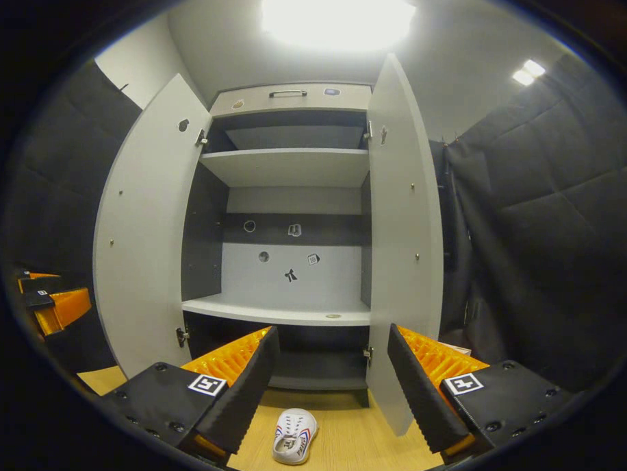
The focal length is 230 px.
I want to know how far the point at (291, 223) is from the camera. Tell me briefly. Approximately 73.0 centimetres.
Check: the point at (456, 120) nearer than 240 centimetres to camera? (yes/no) yes
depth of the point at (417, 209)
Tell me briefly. About 22.3 centimetres.
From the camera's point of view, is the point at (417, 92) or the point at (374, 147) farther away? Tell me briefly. The point at (417, 92) is more distant.
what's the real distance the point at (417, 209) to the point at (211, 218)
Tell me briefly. Somewhere around 60.2 centimetres.
